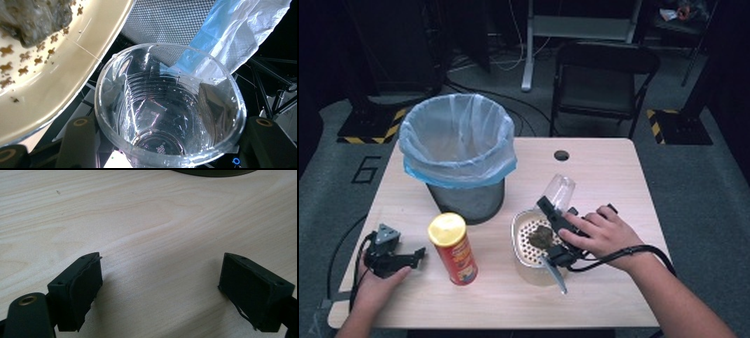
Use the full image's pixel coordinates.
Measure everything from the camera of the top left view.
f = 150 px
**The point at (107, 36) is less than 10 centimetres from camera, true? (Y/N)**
N

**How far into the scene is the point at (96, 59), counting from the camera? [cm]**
13.1 centimetres

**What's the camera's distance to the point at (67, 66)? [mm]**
121 millimetres

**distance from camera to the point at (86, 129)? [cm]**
6.5 centimetres

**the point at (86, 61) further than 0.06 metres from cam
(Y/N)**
Y

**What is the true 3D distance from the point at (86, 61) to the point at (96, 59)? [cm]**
0.8 centimetres

